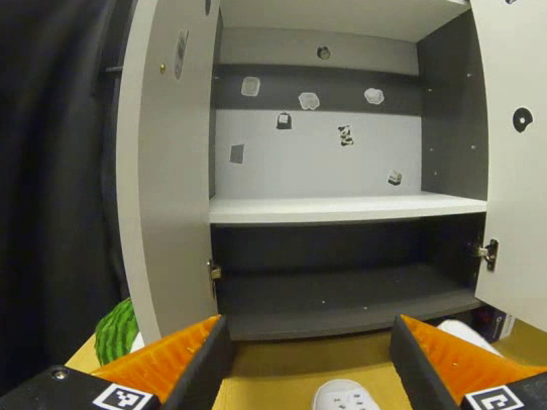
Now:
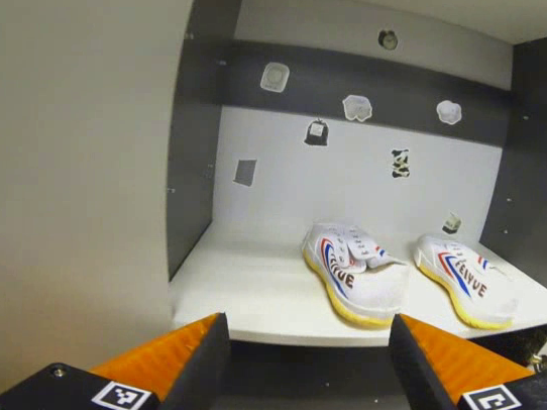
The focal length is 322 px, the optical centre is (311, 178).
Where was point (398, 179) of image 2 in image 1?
[346, 147]
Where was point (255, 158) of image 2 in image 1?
[243, 143]
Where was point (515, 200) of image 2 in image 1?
[436, 149]
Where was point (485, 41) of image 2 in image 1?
[394, 44]
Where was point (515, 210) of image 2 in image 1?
[437, 155]
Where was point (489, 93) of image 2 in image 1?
[403, 79]
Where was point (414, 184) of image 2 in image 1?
[359, 149]
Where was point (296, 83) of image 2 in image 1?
[265, 89]
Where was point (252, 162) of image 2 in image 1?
[241, 146]
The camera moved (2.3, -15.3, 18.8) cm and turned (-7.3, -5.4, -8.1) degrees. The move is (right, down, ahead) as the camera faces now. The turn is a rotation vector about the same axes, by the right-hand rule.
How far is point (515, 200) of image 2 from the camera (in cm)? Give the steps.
In image 1: (436, 149)
Lens distortion: too large to triangulate
Depth by eye ≈ 44.6 cm
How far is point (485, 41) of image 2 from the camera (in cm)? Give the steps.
In image 1: (394, 44)
Lens distortion: too large to triangulate
Depth by eye ≈ 44.7 cm
